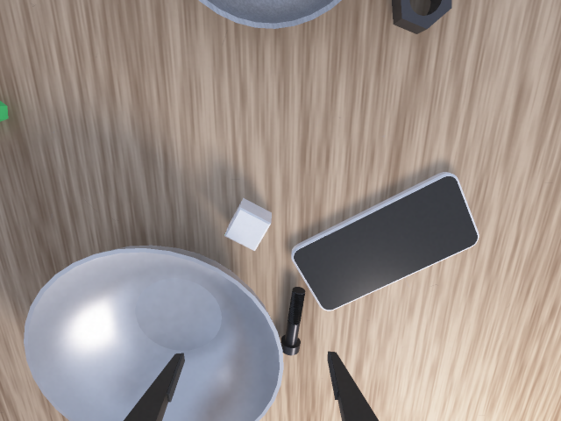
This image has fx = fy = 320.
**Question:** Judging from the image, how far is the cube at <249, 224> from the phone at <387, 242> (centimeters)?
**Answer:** 11.7 centimeters.

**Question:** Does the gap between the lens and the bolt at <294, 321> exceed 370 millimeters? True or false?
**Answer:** False.

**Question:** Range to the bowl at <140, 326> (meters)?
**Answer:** 0.298 meters.

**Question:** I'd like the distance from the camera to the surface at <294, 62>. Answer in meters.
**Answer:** 0.230 meters.

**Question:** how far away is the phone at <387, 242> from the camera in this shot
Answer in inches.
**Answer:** 10.5 inches.

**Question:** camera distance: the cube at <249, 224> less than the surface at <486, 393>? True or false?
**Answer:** True.

